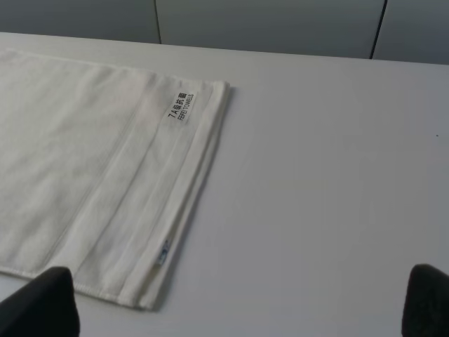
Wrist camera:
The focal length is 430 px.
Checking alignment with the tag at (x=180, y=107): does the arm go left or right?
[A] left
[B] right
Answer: [A]
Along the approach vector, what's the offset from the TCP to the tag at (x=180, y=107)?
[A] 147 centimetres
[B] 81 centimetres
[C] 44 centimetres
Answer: [C]
